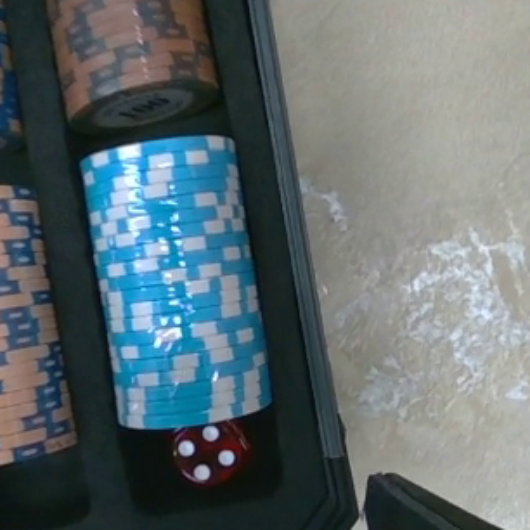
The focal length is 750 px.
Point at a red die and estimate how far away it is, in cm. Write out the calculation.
Position in the image: (210, 447)
Endpoints: (174, 460), (251, 449)
Size in the image = √((251 - 174)² + (460 - 449)²) = 78 px
Physical size ≈ 2.1 cm
Distance = focal length · physical size / size in the image = 750 · 2.1 / 78 = 20.2 cm
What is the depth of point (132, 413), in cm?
18.3
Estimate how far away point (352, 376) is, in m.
0.239
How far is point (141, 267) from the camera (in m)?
0.178
